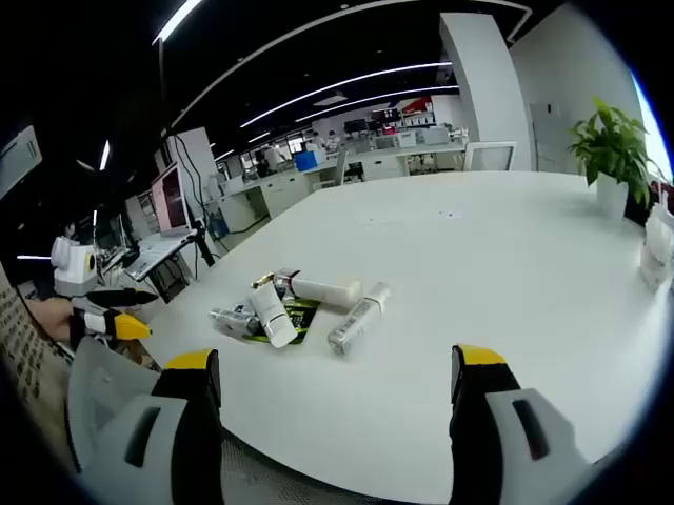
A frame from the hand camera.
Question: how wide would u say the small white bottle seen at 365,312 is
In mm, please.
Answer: 35

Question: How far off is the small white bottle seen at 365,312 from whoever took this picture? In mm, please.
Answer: 285

